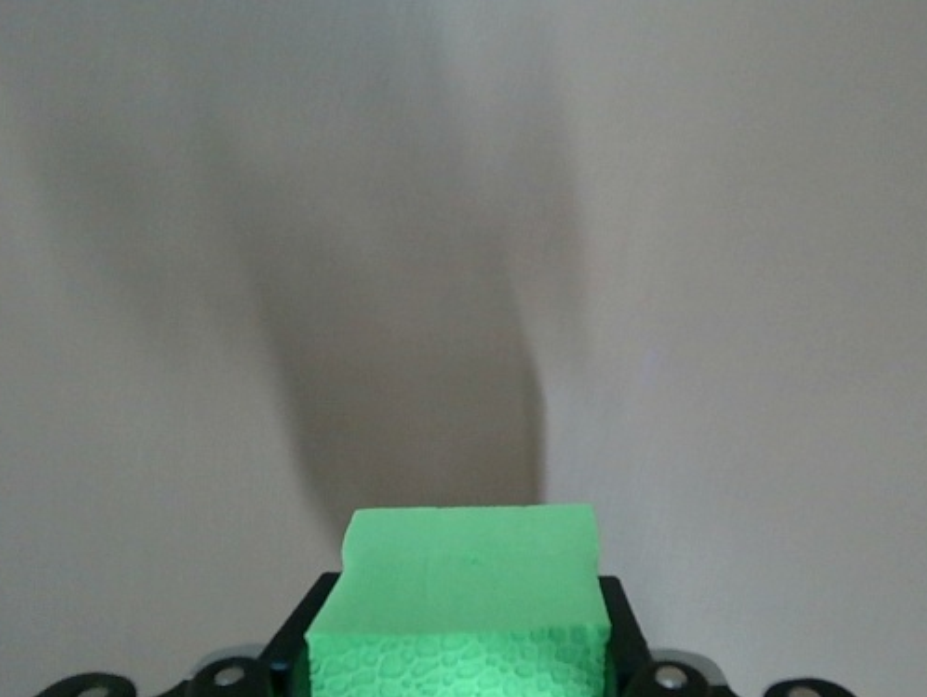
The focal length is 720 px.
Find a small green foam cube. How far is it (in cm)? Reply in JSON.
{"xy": [460, 630], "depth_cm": 12.8}
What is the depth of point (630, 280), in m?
0.21
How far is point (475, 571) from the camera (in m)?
0.15
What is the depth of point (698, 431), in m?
0.22
